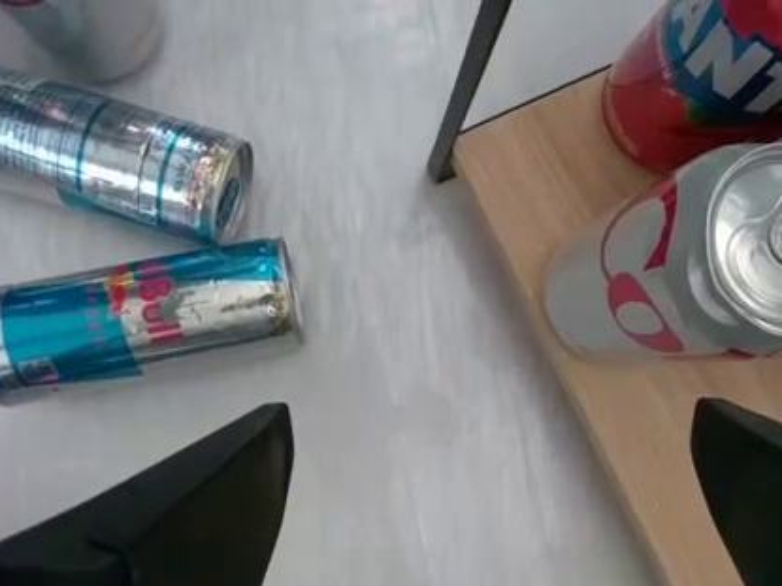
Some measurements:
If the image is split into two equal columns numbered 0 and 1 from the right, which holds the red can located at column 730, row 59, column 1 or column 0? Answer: Column 0.
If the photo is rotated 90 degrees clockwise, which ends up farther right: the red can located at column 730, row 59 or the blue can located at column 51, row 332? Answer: The red can.
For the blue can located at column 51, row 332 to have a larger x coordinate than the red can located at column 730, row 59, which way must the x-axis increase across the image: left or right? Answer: Left.
